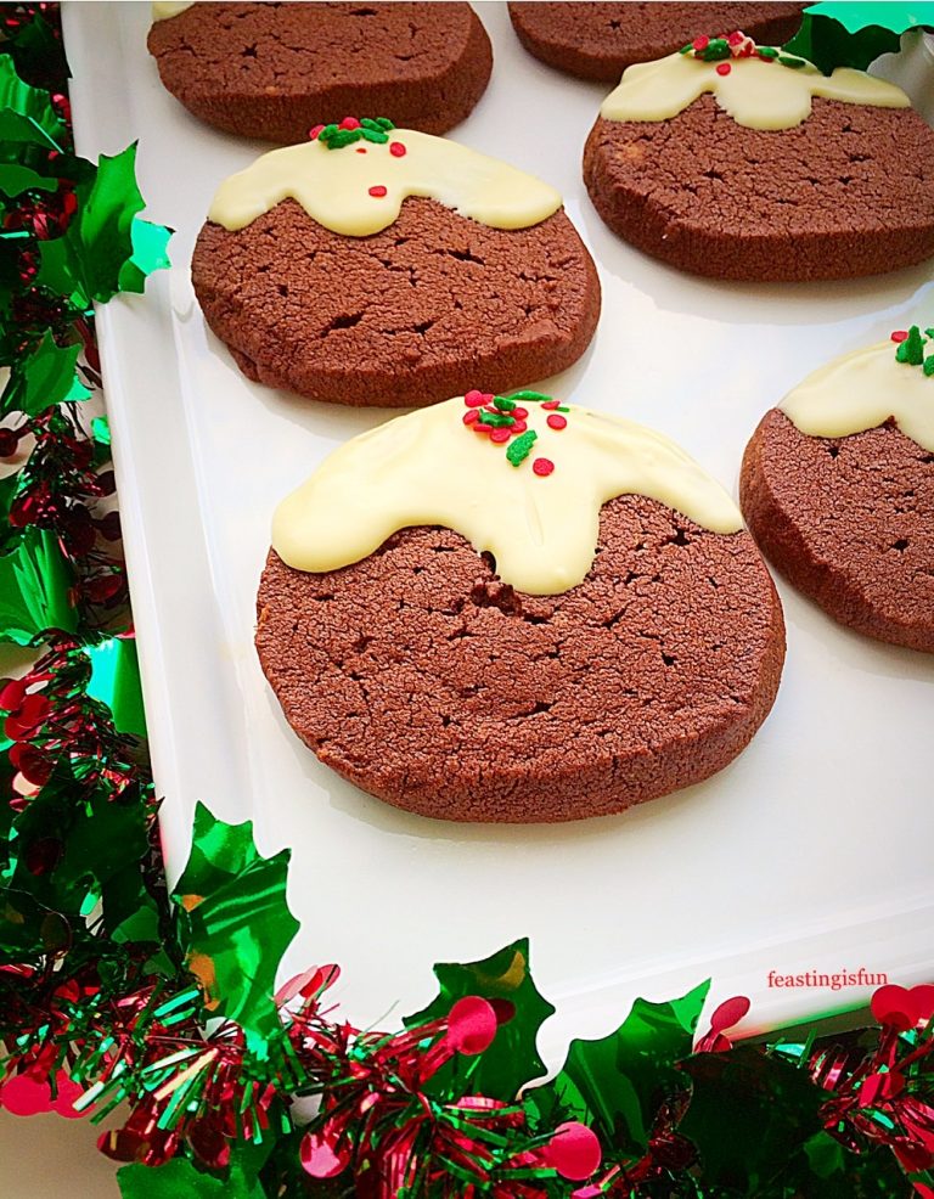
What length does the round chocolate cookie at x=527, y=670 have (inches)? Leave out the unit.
2.7
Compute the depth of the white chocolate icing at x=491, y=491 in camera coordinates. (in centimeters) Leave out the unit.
26.0
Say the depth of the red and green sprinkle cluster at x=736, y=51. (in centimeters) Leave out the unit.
33.3
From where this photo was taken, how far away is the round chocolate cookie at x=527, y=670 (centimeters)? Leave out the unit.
25.1
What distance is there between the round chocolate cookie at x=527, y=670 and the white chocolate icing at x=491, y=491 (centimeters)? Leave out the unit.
2.6
